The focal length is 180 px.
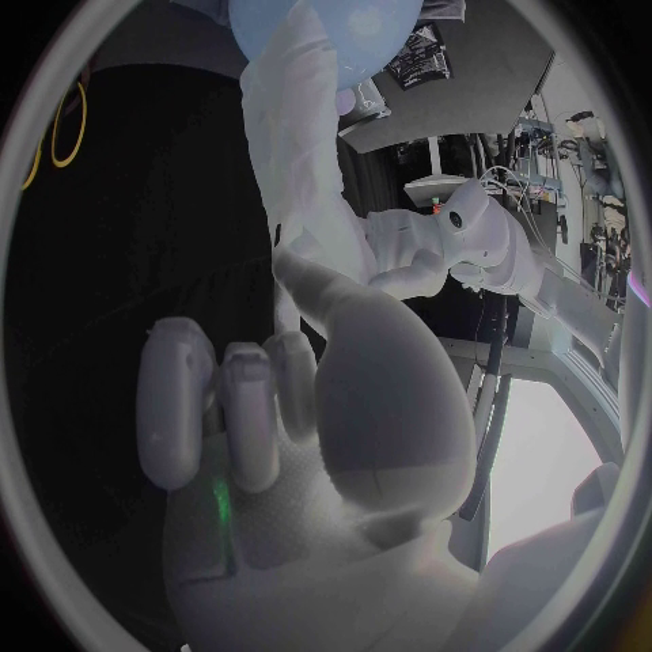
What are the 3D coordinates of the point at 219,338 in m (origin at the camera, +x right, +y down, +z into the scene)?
(-0.334, 0.034, 0.544)

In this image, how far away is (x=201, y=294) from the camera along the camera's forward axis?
49.1cm

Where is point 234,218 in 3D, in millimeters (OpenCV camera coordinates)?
(-300, -299, 546)

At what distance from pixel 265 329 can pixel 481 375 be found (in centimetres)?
77.5

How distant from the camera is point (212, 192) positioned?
1.521 ft

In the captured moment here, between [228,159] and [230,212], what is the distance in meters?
0.16

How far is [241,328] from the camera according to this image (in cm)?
60.9

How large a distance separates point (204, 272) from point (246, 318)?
199 mm

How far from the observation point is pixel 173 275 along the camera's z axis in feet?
1.35

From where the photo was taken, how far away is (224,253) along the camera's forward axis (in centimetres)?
53.8

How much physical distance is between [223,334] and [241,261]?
213mm

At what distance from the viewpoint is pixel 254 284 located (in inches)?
25.45

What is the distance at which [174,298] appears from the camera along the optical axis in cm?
42.0

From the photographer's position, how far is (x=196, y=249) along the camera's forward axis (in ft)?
1.50

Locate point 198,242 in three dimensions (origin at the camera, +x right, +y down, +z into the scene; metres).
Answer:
(-0.373, -0.205, 0.462)

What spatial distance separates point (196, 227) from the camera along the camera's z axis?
44.6cm

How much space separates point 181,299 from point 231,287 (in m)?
0.17
